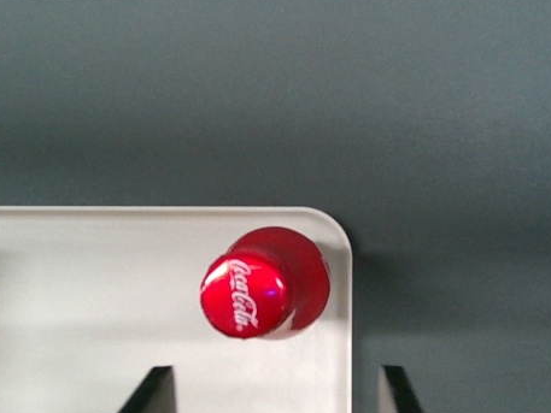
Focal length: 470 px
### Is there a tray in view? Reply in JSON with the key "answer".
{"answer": "yes"}

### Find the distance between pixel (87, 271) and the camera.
33.1 centimeters.

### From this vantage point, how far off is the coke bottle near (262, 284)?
About 14.8 centimeters.

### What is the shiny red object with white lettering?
A Coca-Cola bottle

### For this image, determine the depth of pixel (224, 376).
Maybe 31.2 centimeters.

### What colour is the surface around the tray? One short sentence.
The surface is dark grey.

